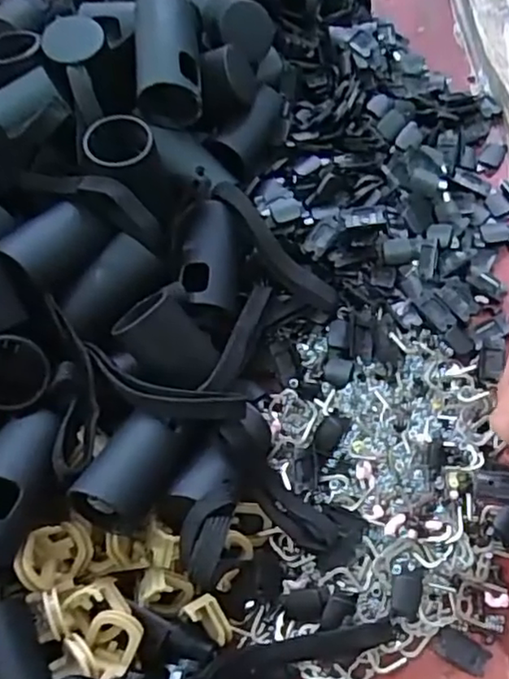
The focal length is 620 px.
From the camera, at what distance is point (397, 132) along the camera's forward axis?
0.366 m

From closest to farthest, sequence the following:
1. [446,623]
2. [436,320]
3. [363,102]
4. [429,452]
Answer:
[446,623] → [429,452] → [436,320] → [363,102]

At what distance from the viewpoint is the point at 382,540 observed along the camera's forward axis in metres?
0.281

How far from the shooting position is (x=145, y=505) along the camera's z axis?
0.868ft

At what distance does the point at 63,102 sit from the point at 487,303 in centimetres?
23.7

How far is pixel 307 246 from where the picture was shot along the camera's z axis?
34.3 cm

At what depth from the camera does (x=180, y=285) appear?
315 mm

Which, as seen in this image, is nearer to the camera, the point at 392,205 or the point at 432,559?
the point at 432,559

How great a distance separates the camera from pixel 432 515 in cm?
27.8

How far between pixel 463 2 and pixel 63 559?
41.7 centimetres

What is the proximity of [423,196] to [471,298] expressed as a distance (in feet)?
0.231

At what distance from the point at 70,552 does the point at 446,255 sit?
0.244 meters

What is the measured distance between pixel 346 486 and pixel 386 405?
0.047 m

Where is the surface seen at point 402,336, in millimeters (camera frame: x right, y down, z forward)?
(80, -1, 319)

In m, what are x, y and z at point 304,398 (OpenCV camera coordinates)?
(0.028, 0.032, 0.325)

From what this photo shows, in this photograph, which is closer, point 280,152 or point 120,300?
point 120,300

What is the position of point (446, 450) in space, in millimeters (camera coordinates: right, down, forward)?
(96, 55, 289)

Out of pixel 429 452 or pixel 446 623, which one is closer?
pixel 446 623

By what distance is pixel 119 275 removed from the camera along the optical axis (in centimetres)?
32.0

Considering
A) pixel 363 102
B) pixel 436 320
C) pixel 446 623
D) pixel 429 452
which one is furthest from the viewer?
pixel 363 102

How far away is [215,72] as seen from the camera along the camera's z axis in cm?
35.5

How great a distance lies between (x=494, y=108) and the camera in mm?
385
